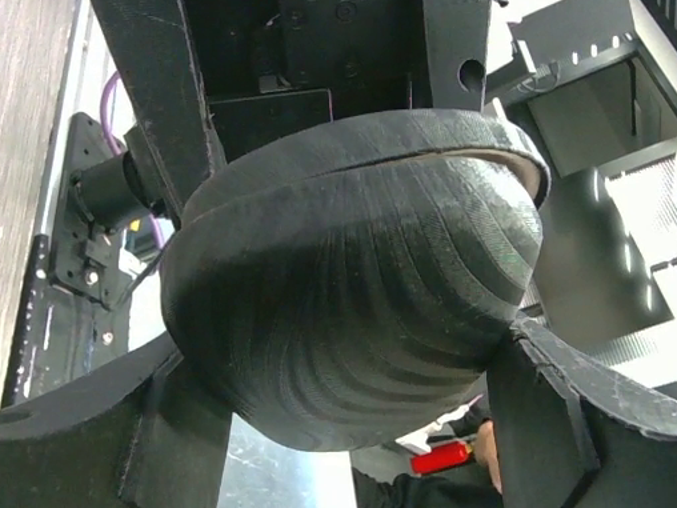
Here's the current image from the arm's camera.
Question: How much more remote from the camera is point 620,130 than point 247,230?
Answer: about 398.7 cm

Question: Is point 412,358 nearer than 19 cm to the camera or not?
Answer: yes

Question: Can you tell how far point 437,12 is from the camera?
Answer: about 15.5 cm

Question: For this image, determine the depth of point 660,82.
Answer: about 378.3 cm

